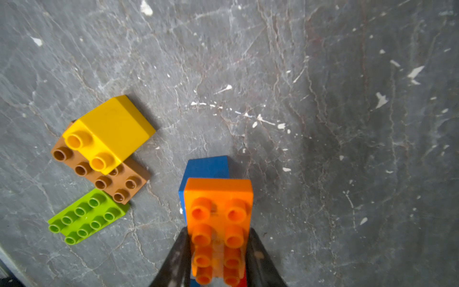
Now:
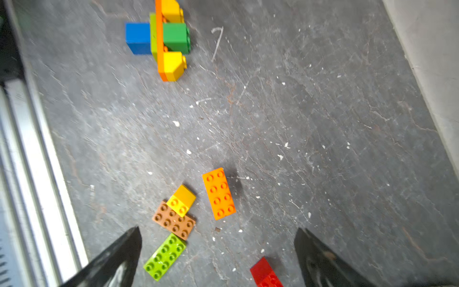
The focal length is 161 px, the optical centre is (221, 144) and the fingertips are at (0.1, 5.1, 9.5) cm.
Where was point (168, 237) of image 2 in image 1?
[90, 193]
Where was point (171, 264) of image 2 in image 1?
[102, 226]
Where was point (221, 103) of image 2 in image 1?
out of view
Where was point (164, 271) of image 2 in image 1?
[86, 235]
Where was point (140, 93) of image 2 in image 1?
out of view
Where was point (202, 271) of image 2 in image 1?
[155, 243]
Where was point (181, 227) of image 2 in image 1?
[114, 183]
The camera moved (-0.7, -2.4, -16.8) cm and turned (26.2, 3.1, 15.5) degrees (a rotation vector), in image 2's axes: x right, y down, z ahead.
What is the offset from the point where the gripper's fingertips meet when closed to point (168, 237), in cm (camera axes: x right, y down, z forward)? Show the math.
In image 1: (90, 193)
Lens distortion: small
Corrected for the turn = (90, 193) rotated by (-26.2, -3.1, -15.5) degrees = (56, 360)
Disparity in y = 360 − 237 = 123 px
Pixels from centre = 360 − 144 = 216 px
Depth = (focal length × move down − pixels from centre × move ahead) / disparity = (161 × (-2.4) − 216 × (-16.8)) / 123 = (-386.4 − (-3628.8)) / 123 = 3242.4 / 123 = 26.4 cm
Right of the camera ≈ -8.5 cm
Down from the camera ≈ 14.4 cm
From the fingertips = (right, down, depth) − fingertips = (-8.5, 14.4, 26.4) − (0.1, 5.1, 9.5) = (-8.6, 9.3, 16.9) cm
If I closed now, would that point be between the fingertips? no
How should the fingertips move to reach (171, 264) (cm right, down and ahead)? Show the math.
In image 1: (102, 226)
Lens distortion: small
Corrected for the turn = (102, 226) rotated by (-26.2, -3.1, -15.5) degrees = (68, 432)
Disparity in y = 432 − 264 = 168 px
Pixels from centre = 432 − 144 = 288 px
Depth = (focal length × move down − pixels from centre × move ahead) / disparity = (161 × (-2.4) − 288 × (-16.8)) / 168 = (-386.4 − (-4838.4)) / 168 = 4452 / 168 = 26.5 cm
Right of the camera ≈ -8.1 cm
Down from the camera ≈ 18.4 cm
From the fingertips = (right, down, depth) − fingertips = (-8.1, 18.4, 26.5) − (0.1, 5.1, 9.5) = (-8.2, 13.3, 17.0) cm
If I closed now, would that point be between the fingertips? no
